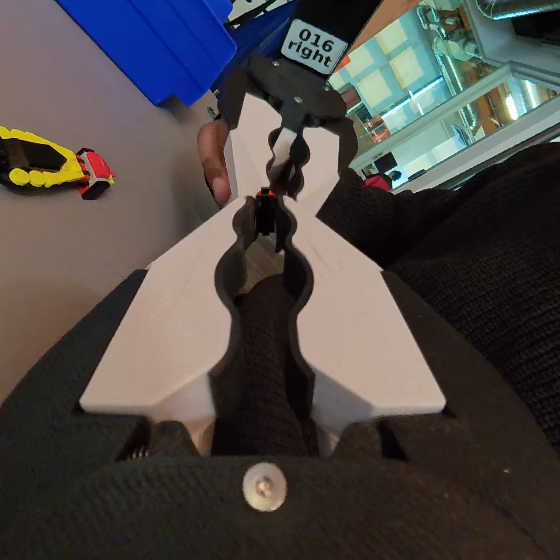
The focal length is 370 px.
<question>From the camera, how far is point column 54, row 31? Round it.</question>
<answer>around 10 inches</answer>
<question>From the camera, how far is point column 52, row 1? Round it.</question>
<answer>around 11 inches</answer>
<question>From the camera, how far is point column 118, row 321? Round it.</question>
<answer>around 3 inches</answer>
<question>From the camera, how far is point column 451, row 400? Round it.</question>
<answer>around 3 inches</answer>
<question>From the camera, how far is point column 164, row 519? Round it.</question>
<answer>around 2 inches</answer>
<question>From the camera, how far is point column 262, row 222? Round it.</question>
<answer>around 6 inches</answer>
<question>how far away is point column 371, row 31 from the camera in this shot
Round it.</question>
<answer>around 92 inches</answer>
